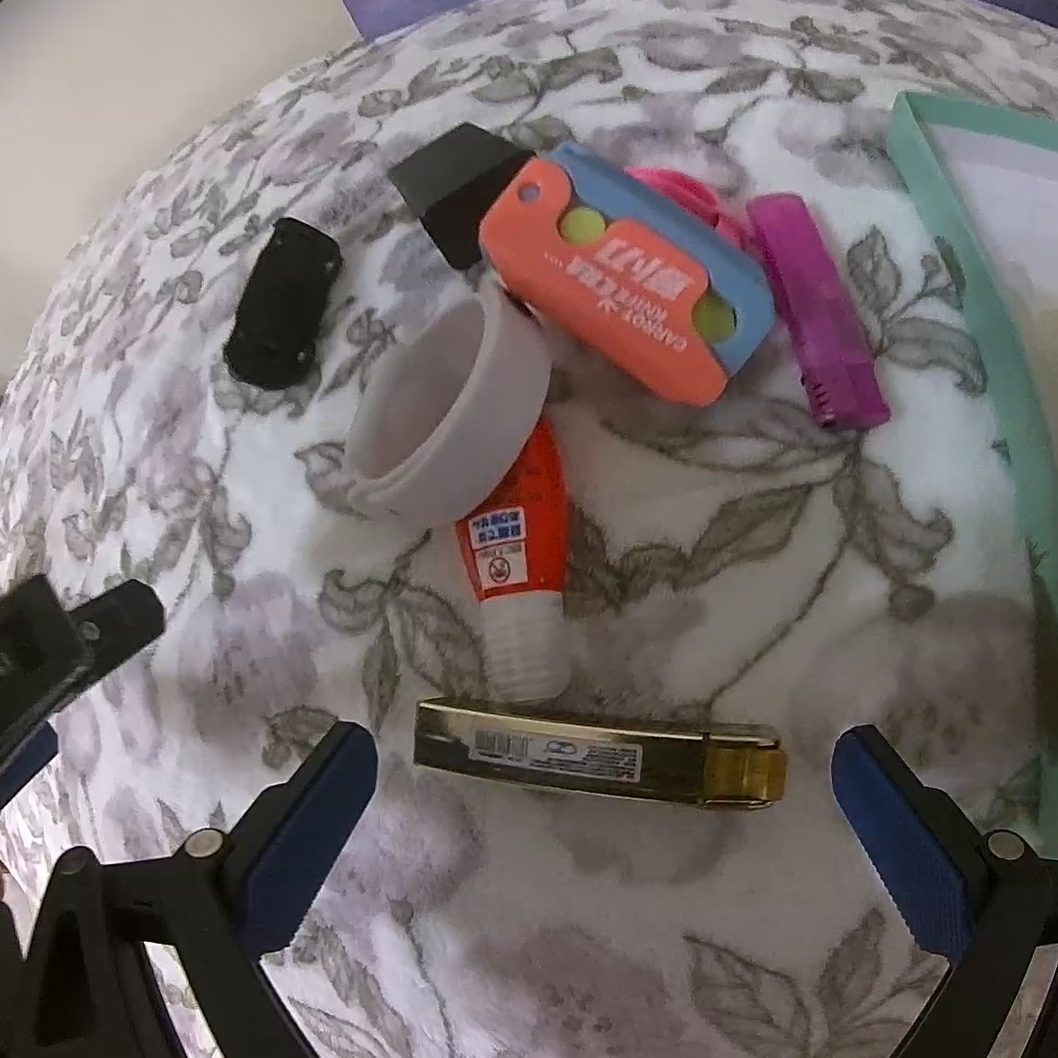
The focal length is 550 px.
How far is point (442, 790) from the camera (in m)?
0.133
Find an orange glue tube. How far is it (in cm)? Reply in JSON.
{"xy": [512, 538], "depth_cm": 12.1}
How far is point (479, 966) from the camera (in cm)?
12.1
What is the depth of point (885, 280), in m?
0.133
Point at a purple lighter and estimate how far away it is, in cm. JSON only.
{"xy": [810, 296], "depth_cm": 12.7}
